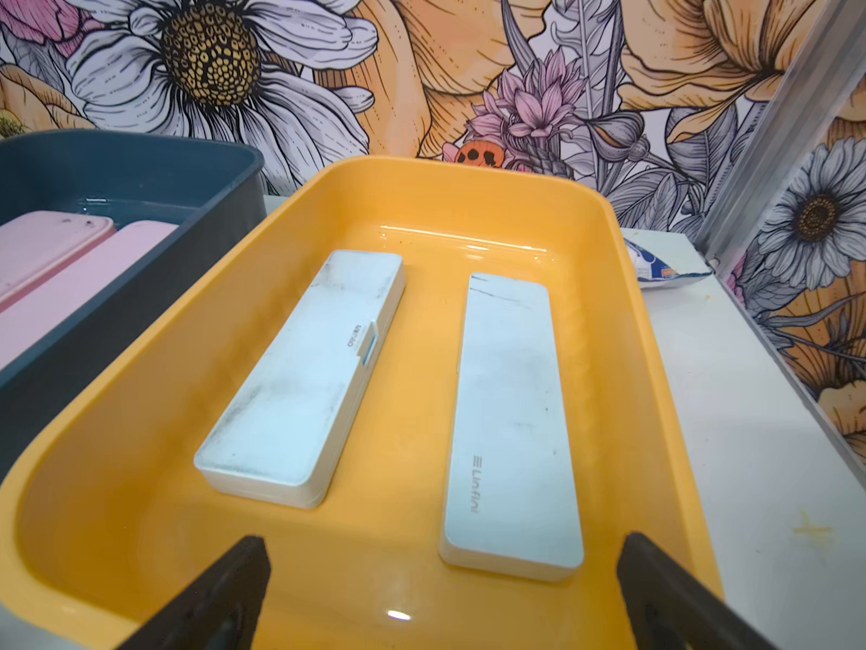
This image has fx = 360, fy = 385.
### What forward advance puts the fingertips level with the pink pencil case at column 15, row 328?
0.142 metres

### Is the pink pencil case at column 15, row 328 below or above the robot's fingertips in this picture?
Above

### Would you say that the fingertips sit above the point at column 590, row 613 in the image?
Yes

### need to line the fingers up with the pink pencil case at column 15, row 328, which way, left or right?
Left

